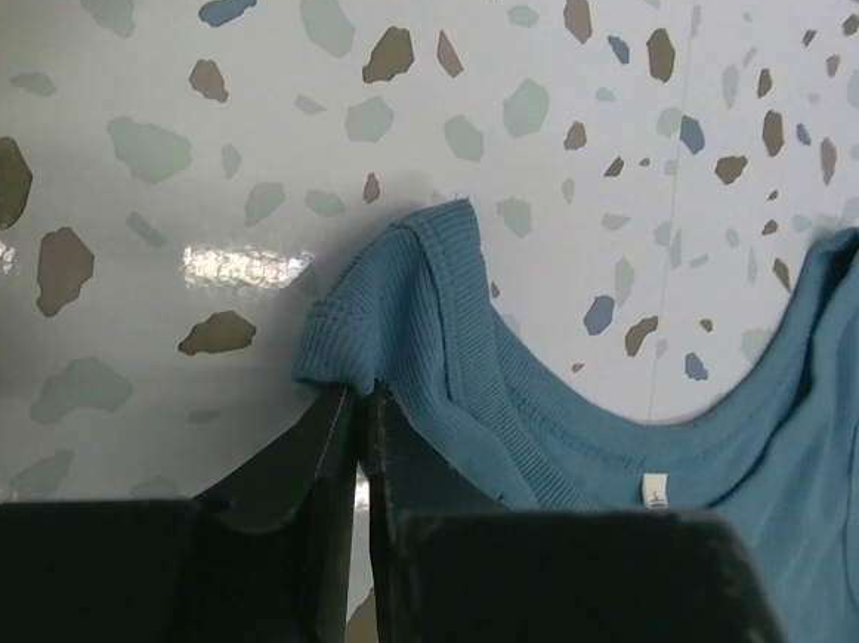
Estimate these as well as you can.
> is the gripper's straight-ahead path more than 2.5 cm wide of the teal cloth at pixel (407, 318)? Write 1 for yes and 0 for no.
0
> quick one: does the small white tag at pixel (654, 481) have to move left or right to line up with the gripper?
Left.
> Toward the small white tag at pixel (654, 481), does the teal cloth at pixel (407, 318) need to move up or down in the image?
Down.
